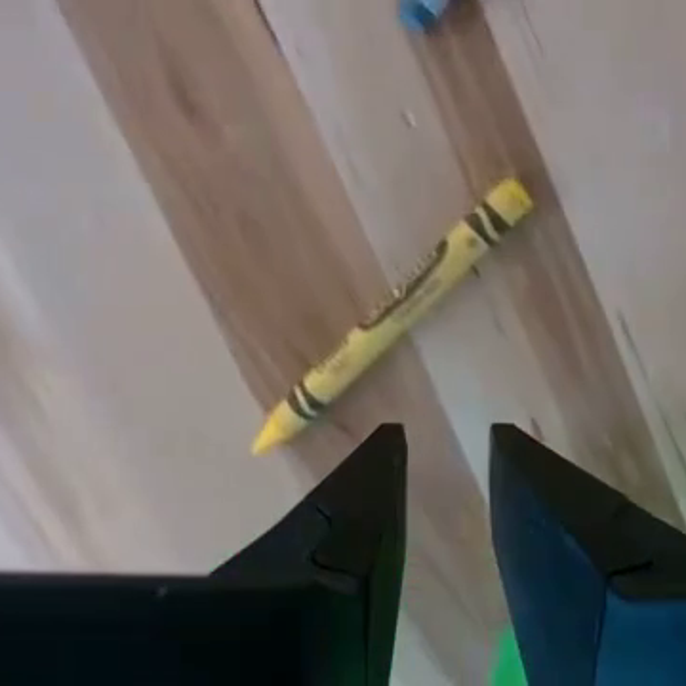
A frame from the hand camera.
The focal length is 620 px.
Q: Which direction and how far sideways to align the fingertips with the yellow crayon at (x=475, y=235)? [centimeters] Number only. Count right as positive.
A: 0.8
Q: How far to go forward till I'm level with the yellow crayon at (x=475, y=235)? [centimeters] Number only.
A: 4.7
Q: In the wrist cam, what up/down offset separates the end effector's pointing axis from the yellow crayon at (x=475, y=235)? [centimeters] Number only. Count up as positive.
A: 3.1
